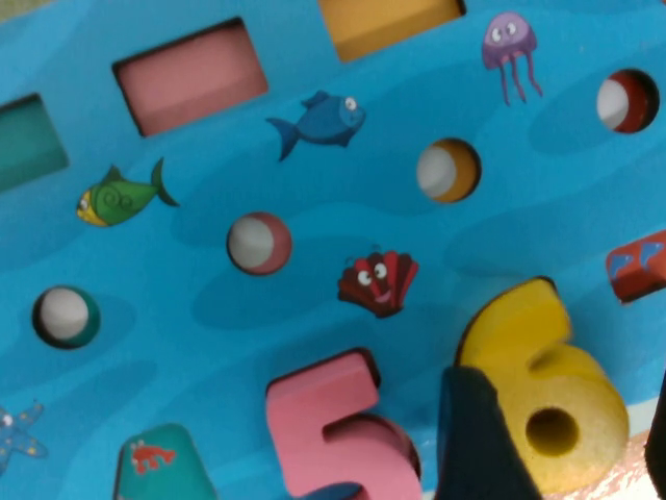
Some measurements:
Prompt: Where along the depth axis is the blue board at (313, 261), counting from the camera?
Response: Approximately 12.3 centimeters.

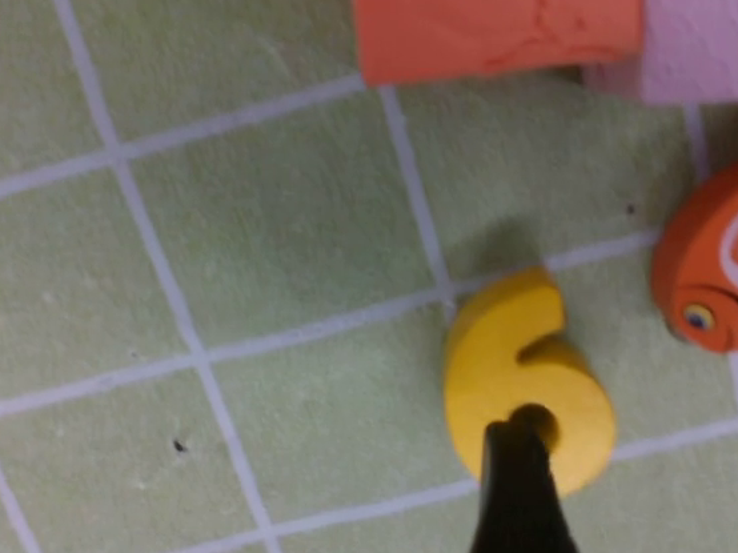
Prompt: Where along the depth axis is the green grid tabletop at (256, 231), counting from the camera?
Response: Approximately 14.3 centimeters.

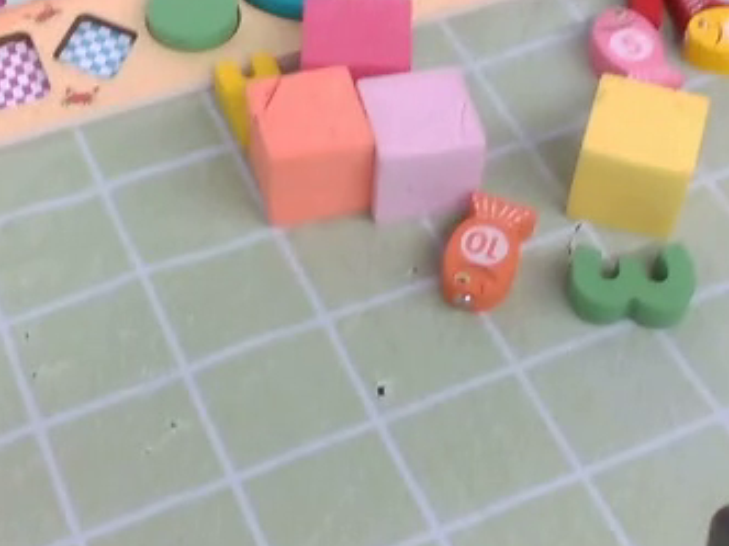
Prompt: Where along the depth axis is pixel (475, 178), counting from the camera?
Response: Approximately 43.6 centimeters.

